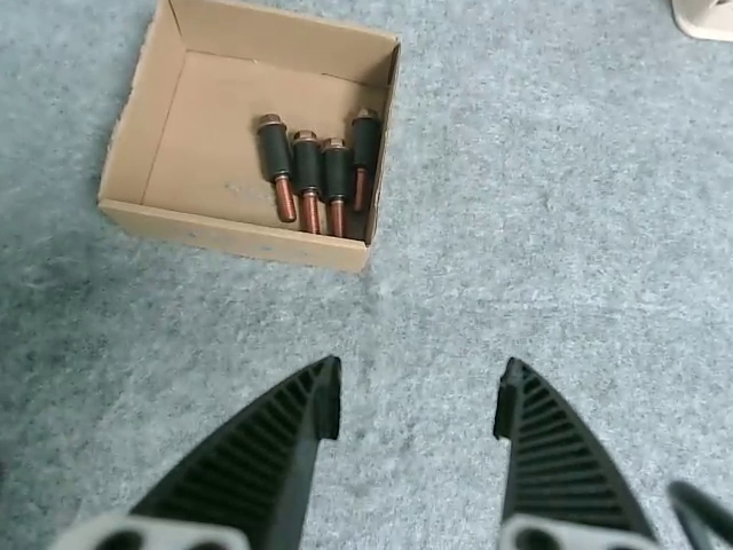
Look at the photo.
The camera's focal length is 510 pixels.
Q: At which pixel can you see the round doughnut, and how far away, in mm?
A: The camera can't see the round doughnut from here.
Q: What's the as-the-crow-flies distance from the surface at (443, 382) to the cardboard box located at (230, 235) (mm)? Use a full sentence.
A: A straight line from the surface at (443, 382) to the cardboard box located at (230, 235) would be 159 mm long.
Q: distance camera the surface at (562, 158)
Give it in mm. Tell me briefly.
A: The surface at (562, 158) is at a depth of 386 mm.
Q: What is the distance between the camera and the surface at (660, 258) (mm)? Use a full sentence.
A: In this image, the depth of the surface at (660, 258) is roughly 371 mm.
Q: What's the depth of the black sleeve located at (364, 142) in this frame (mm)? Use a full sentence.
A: From the viewpoint of this photo, the black sleeve located at (364, 142) is 352 mm away.
